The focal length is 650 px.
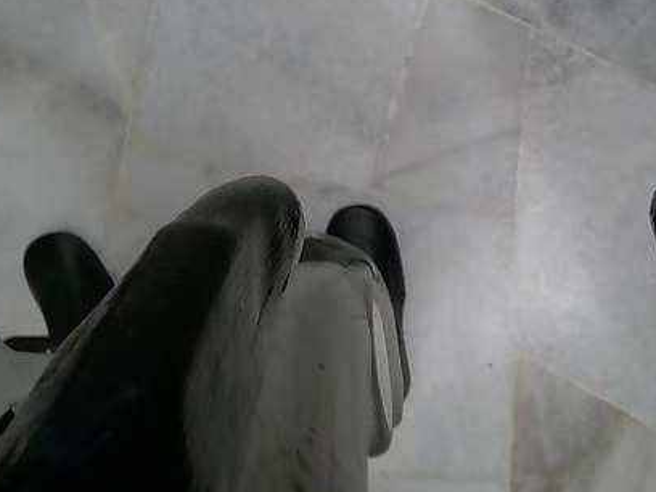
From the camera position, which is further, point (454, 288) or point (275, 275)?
point (454, 288)

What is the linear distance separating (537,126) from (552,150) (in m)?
0.027

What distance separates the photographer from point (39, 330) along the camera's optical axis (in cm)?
66.8

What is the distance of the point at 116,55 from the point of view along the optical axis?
630mm

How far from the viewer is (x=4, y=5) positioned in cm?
63.7

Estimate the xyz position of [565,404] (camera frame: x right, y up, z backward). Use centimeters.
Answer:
(23.0, -15.2, -62.1)

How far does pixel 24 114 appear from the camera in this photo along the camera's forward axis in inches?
25.48

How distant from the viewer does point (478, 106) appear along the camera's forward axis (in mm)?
601

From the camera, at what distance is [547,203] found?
23.75 inches

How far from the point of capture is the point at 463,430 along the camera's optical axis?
24.98 inches

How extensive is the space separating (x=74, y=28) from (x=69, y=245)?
0.208 meters

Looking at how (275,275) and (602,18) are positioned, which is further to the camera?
(602,18)

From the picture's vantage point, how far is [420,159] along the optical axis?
61.0 centimetres

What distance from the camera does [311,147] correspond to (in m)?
0.619

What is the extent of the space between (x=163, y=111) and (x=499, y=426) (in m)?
0.443

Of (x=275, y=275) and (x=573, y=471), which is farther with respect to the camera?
(x=573, y=471)

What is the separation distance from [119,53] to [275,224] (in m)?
0.601

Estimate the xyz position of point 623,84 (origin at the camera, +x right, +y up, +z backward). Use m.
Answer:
(0.284, 0.155, -0.587)

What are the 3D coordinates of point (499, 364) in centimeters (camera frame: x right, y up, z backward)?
(16.7, -11.3, -62.4)

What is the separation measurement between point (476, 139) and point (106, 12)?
0.375m

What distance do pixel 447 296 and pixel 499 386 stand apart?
0.100 metres
